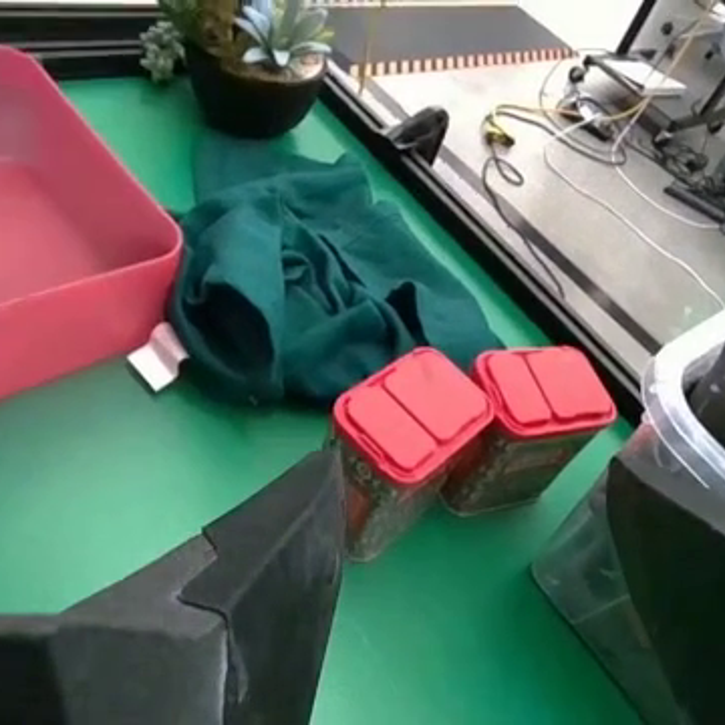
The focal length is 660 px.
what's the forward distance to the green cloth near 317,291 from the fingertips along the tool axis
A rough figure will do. Approx. 263 mm.
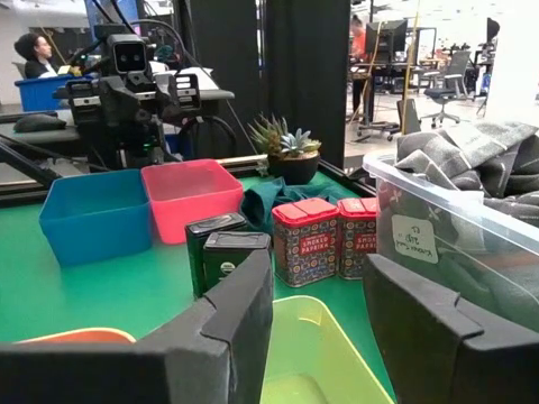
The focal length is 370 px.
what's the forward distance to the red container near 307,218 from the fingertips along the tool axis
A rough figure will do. Approx. 251 mm.
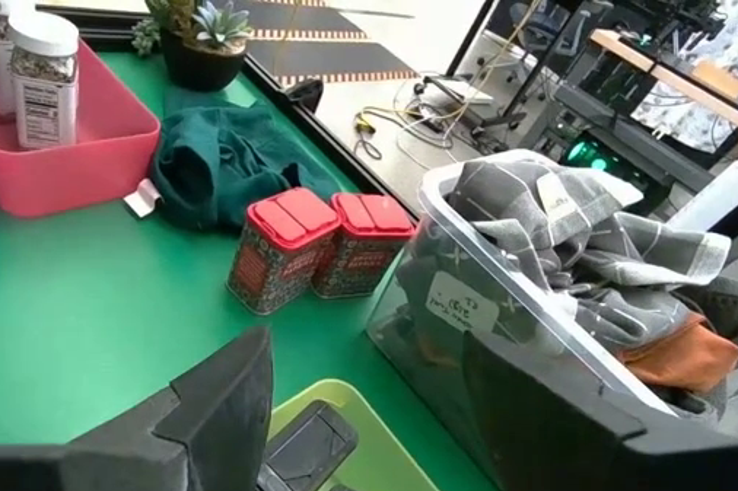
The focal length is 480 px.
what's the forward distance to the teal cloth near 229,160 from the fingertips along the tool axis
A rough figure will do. Approx. 354 mm.
